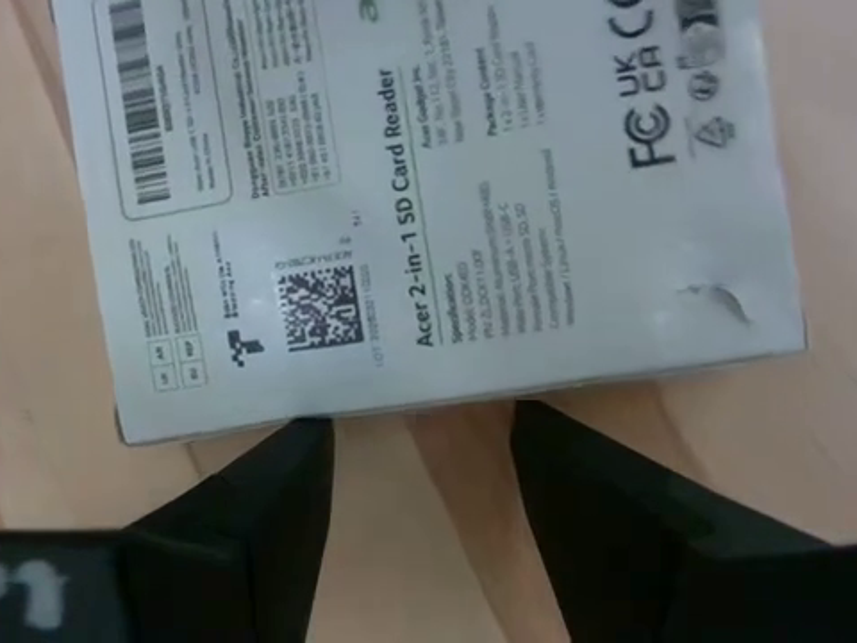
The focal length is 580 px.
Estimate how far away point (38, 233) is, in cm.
14.1
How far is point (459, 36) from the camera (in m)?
0.088
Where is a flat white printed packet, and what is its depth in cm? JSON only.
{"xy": [425, 197], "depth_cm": 8.9}
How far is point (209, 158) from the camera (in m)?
0.094
